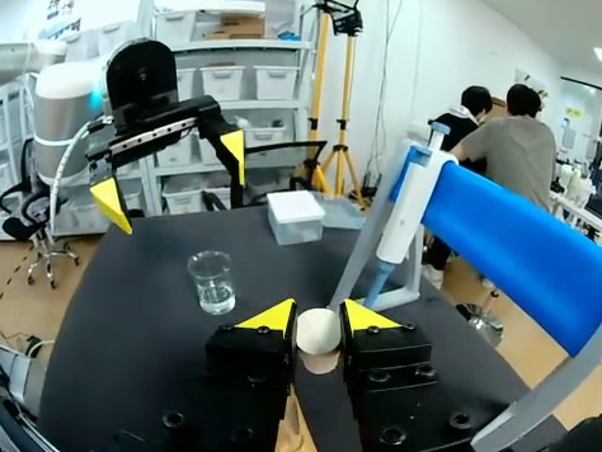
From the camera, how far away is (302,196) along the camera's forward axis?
0.636 m

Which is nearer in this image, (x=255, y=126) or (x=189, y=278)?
(x=189, y=278)

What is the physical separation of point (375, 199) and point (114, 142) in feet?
0.947

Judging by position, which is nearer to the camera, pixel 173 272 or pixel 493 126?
pixel 173 272

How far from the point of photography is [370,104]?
2.316 m

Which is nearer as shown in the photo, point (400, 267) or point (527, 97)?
point (400, 267)

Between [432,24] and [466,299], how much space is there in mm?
2704

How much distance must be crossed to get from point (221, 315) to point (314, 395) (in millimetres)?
192

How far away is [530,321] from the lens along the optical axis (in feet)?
3.719

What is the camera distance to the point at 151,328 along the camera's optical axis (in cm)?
35.4

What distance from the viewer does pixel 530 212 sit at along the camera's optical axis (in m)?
0.142

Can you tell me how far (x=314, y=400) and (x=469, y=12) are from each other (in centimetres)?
378.7

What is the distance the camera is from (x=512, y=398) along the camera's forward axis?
223 millimetres

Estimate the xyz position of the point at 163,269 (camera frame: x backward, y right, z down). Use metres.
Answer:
(-0.477, -0.272, 0.090)

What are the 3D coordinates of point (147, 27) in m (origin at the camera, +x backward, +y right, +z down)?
(-1.146, -1.017, -1.225)

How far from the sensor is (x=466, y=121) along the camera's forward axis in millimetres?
1239

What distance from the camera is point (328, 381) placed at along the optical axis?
0.302 meters
